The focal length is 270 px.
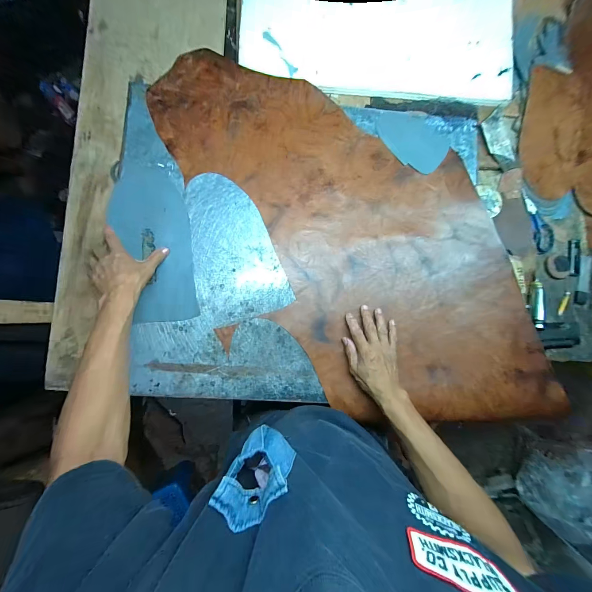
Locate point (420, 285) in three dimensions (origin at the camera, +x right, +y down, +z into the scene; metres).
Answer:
(0.257, -0.022, 0.552)

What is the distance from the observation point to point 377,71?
1.916 ft

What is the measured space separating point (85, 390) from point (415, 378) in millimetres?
532

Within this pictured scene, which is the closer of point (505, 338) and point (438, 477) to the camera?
point (438, 477)

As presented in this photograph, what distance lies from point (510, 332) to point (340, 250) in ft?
1.211

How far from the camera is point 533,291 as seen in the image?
0.576 metres

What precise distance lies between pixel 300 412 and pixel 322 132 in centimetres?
55.7

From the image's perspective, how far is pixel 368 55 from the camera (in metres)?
0.588

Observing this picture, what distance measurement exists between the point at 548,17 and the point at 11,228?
75.32 inches

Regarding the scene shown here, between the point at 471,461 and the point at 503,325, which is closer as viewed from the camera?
the point at 503,325

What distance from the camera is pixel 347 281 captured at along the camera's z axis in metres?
0.543

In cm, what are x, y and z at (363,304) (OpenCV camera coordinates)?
(13.6, 1.7, 53.6)

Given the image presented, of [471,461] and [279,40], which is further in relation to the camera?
[471,461]

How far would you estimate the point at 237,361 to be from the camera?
515mm

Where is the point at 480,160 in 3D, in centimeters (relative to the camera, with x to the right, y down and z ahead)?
(41.4, -30.5, 59.8)

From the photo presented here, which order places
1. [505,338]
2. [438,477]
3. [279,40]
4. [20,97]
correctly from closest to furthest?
[438,477], [505,338], [279,40], [20,97]

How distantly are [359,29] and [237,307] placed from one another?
0.671 m

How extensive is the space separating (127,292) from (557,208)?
35.51 inches

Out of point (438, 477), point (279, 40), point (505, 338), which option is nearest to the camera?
point (438, 477)

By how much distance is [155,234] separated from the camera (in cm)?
53.1

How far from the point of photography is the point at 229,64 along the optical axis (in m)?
0.561

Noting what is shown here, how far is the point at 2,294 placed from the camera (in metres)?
1.140

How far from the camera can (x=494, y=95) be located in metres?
0.582
